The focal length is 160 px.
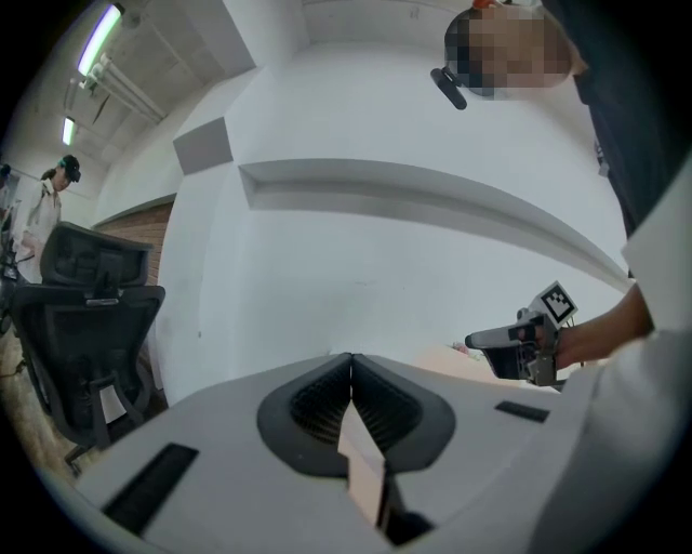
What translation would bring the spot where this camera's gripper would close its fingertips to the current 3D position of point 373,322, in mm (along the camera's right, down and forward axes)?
(92, 134, 515)

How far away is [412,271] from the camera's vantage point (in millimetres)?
626

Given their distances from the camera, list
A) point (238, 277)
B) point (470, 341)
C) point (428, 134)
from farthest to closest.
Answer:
point (238, 277), point (428, 134), point (470, 341)

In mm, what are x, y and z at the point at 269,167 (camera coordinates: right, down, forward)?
(-332, -458, 577)

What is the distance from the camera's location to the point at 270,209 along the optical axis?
0.693m

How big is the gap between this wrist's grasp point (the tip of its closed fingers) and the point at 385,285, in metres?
0.539

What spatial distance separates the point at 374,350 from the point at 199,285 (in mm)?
731

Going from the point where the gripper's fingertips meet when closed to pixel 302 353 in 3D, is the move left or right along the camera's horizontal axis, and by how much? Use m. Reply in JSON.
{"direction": "left", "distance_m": 0.203}

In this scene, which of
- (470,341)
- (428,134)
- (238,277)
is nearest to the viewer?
(470,341)

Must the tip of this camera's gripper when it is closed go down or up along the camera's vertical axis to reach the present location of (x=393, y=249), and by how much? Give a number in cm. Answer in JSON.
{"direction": "up", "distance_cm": 15.8}

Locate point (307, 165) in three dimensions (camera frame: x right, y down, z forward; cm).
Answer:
(-16.0, -43.5, 56.1)

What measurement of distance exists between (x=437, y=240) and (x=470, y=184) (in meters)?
0.265

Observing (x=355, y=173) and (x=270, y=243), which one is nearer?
(x=355, y=173)

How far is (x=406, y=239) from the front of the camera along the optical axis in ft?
2.086

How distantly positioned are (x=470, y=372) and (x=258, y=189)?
1.120 metres

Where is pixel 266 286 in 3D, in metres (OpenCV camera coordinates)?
(-0.358, 0.047, 0.670)

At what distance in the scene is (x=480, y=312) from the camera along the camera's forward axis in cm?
58.9

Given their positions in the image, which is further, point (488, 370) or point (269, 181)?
point (269, 181)

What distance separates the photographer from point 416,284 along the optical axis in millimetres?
622

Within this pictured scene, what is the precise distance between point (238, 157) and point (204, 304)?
2.077ft

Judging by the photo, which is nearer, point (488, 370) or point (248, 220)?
point (488, 370)

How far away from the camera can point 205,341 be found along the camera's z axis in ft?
1.675

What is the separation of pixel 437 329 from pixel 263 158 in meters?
1.003

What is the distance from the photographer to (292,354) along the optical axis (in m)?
0.642

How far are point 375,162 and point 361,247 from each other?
324mm

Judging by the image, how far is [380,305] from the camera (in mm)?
628

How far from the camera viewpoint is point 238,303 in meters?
0.675
